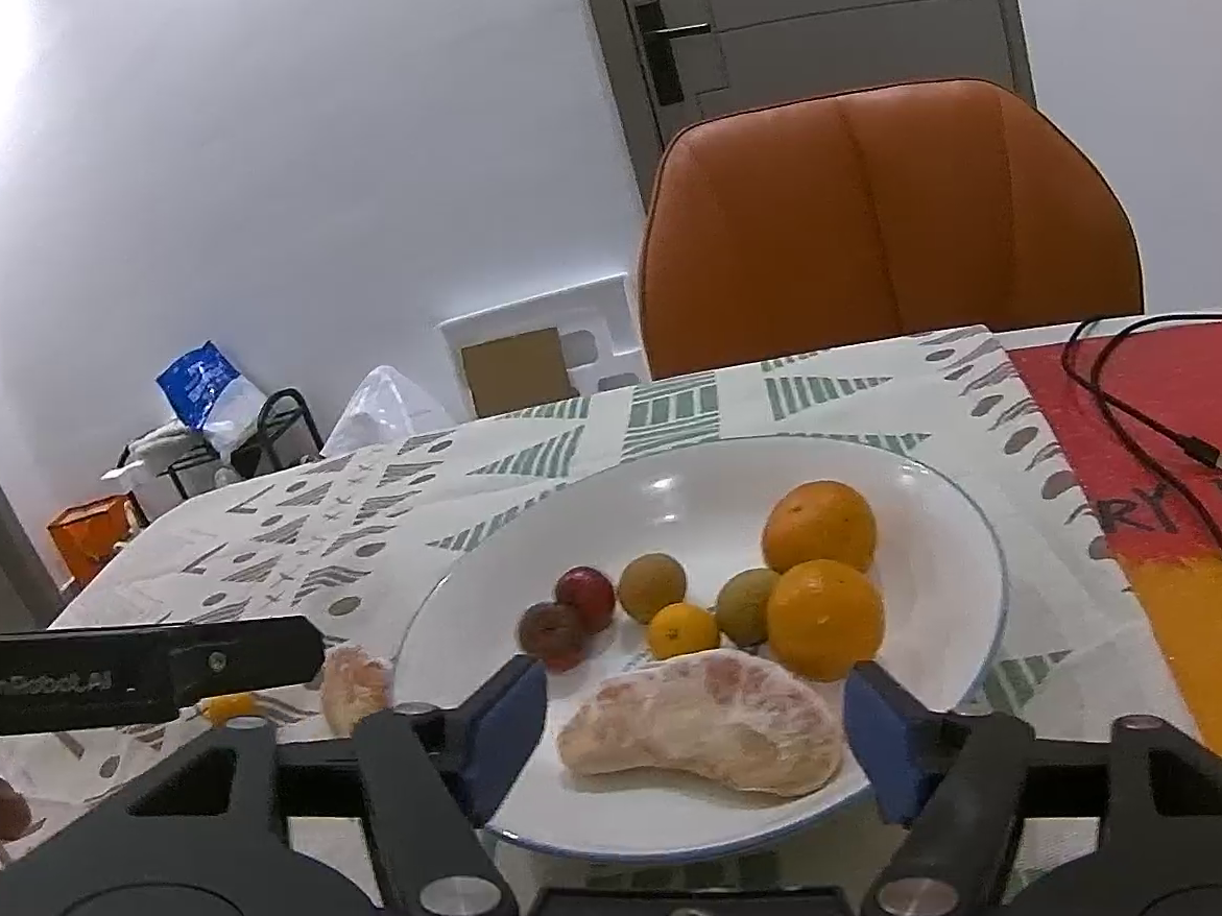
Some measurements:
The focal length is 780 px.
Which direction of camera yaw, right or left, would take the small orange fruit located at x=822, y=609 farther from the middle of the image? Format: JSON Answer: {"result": "left"}
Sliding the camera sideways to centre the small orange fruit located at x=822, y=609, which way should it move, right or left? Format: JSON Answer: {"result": "right"}
